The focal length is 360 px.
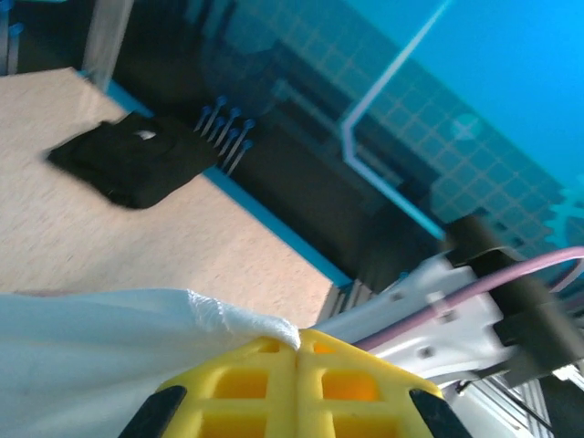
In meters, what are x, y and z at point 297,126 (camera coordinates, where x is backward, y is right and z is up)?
(-0.678, 0.010, 0.176)

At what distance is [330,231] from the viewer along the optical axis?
2.493ft

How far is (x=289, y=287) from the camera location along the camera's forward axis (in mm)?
662

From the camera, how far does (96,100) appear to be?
2.298ft

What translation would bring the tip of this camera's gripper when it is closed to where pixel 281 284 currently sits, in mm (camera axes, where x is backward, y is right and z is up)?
(-564, -20, -87)

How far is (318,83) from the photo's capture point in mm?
626

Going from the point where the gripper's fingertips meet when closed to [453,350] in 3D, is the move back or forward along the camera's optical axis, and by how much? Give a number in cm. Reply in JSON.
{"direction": "forward", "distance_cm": 9.5}

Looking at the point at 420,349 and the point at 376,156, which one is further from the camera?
the point at 376,156

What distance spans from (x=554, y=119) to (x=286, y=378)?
626 millimetres

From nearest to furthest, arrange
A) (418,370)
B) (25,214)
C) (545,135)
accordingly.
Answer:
(418,370) → (25,214) → (545,135)

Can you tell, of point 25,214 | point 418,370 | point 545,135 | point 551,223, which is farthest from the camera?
point 551,223

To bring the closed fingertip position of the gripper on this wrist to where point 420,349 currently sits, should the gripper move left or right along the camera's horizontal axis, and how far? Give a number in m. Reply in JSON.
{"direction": "right", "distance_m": 0.069}

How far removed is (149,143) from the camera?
0.621m

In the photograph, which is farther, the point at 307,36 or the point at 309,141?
the point at 309,141

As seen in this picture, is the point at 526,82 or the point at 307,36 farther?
the point at 307,36

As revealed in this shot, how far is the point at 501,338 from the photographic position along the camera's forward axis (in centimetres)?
18.4

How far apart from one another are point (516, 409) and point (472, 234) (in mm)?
834

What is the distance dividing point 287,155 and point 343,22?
0.256m

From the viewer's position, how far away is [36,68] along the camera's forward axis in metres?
0.657

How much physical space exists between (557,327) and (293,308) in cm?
48.9

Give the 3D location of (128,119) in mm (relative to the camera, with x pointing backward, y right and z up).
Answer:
(-671, -311, 189)

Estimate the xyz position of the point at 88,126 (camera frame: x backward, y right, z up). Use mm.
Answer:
(-647, -373, 169)

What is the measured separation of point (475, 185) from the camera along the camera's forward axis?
1.995ft

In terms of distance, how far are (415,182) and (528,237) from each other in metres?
0.216

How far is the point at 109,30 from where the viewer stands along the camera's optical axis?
2.310 ft

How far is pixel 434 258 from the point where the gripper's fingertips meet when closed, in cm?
14.9

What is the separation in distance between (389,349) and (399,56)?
50.5cm
